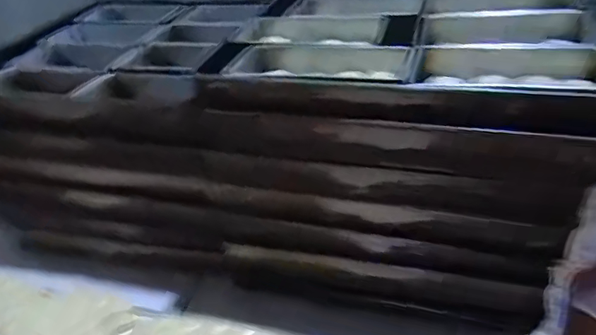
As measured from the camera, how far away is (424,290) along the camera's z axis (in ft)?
2.154

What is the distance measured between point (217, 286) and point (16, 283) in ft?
1.262

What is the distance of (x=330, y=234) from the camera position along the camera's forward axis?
2.125ft

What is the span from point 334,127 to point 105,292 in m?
0.547

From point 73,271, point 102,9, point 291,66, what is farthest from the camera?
point 102,9

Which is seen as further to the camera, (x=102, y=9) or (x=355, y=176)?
(x=102, y=9)

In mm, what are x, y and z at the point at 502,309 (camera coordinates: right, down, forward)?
(267, 185, 625)

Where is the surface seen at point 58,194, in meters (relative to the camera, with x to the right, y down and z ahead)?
(-0.389, 0.043, 0.782)

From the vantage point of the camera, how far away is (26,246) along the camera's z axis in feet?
3.260

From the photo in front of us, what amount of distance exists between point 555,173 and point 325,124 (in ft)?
0.796

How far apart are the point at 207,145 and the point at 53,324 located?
0.405 meters

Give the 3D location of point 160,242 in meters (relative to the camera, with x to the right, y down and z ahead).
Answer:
(-0.225, 0.123, 0.787)

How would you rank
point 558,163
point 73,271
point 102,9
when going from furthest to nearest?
point 102,9 → point 73,271 → point 558,163

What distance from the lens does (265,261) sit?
716 millimetres

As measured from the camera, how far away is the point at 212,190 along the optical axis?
675mm

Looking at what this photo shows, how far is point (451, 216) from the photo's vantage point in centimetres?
56.6

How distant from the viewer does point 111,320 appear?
0.771m

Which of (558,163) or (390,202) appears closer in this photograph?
(558,163)

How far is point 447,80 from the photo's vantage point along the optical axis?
0.566 meters

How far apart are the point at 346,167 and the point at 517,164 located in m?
0.181

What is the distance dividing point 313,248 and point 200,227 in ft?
0.601

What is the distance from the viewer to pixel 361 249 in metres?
0.648

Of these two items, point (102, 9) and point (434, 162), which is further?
point (102, 9)
